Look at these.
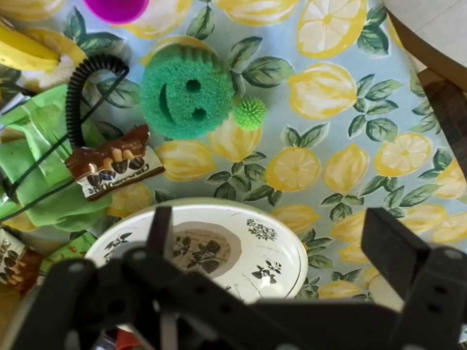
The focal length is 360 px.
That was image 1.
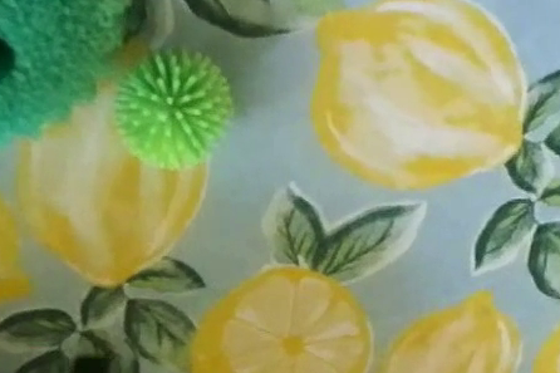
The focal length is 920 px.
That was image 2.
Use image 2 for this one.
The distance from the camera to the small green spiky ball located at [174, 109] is 28.4 cm.
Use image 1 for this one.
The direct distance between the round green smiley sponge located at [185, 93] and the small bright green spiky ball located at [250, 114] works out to 7.8 cm.
